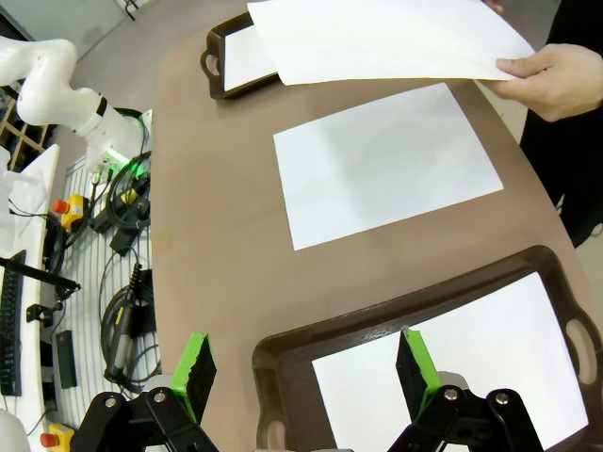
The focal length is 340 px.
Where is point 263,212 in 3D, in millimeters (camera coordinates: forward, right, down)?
(493, -58, -34)

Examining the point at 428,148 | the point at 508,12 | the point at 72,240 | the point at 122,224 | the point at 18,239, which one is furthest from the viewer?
the point at 508,12

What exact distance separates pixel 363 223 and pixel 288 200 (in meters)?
0.115

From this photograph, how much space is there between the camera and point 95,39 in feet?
11.680

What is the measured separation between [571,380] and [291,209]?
1.447ft

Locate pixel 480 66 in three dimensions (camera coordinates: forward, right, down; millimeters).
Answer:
(259, 165, -159)

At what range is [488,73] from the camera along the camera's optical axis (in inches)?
10.05

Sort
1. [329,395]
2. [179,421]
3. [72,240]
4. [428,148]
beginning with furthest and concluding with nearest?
1. [72,240]
2. [428,148]
3. [329,395]
4. [179,421]

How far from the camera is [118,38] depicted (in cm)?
330.9

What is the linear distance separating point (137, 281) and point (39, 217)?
1.771ft

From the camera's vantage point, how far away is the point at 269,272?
0.456m

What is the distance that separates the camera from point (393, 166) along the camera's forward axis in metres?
0.457

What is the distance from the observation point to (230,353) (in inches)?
16.96

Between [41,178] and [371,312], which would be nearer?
[371,312]

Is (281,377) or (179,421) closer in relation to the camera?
(179,421)

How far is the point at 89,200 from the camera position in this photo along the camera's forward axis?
83.7cm

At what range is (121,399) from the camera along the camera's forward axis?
0.083 meters

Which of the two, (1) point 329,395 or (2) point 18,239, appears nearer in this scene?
(1) point 329,395

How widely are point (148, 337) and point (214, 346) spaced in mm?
291

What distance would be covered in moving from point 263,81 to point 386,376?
0.520 metres

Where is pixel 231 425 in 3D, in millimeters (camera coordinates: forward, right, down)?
(394, -95, 251)

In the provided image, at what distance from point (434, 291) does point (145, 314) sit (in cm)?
57.5

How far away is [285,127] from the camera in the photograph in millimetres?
541
